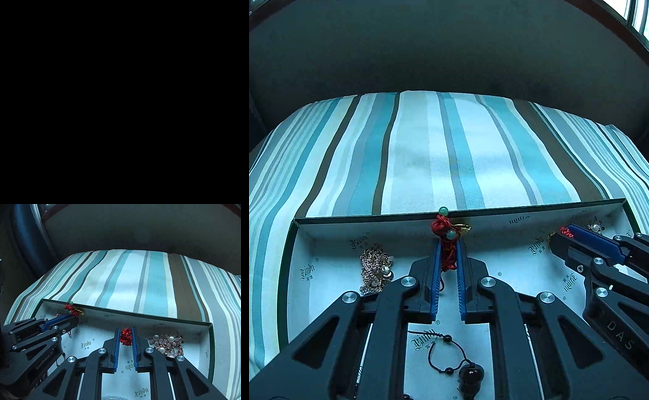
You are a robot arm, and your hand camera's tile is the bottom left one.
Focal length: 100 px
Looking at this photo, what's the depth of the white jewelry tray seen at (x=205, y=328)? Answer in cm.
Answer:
From the lens, the white jewelry tray seen at (x=205, y=328) is about 9.8 cm away.
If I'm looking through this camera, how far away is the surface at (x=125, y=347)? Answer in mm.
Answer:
Measured from the camera, the surface at (x=125, y=347) is 132 mm away.
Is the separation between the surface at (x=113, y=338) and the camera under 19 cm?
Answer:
yes
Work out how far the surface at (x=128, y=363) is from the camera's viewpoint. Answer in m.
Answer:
From where the picture was taken, the surface at (x=128, y=363) is about 0.118 m away.
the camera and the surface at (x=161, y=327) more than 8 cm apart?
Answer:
yes
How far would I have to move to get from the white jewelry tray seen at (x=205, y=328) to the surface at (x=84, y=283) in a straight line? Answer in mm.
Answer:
The vector from the white jewelry tray seen at (x=205, y=328) to the surface at (x=84, y=283) has a length of 268 mm.
